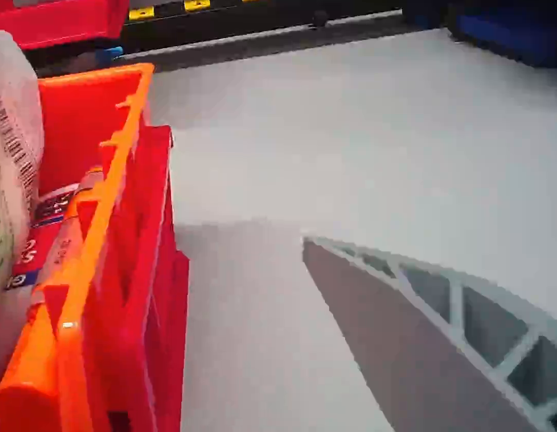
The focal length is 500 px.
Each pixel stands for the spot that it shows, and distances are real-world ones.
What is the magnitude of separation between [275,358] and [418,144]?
0.186 metres

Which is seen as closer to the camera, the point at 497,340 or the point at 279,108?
the point at 497,340

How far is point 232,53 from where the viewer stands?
51.4 centimetres

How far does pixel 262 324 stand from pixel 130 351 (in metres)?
0.116

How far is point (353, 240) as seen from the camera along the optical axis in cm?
27.6

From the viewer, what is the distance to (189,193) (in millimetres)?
315

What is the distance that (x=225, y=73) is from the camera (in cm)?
46.9

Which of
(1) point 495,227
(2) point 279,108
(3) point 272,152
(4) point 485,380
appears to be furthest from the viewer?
(2) point 279,108

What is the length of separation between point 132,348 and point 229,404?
0.301ft

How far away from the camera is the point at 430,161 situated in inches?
12.94

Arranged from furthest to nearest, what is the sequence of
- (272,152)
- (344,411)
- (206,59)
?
(206,59)
(272,152)
(344,411)

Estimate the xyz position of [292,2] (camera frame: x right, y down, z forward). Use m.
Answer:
(0.025, -0.231, 0.540)

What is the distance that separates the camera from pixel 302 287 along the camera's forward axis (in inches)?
9.89

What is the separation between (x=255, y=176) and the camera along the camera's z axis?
1.072 feet

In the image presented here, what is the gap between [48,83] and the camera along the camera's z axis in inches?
7.77

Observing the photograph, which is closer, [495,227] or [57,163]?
[57,163]

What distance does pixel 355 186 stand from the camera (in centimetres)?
31.3

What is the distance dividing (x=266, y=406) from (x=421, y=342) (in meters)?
0.133

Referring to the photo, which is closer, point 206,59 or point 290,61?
point 290,61

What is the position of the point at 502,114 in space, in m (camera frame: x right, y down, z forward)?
(0.156, -0.067, 0.365)

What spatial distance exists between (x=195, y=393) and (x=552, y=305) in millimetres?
154

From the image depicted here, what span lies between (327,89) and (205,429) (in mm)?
300

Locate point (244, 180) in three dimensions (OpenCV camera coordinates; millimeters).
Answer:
(-19, -21, 323)
